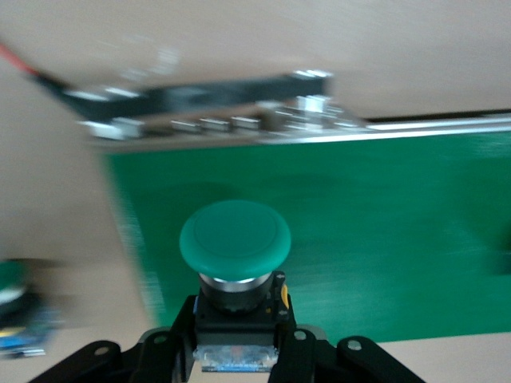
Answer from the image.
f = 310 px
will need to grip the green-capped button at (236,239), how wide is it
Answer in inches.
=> Approx. 1.6 inches
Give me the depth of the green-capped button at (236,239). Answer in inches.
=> Approx. 4.3 inches
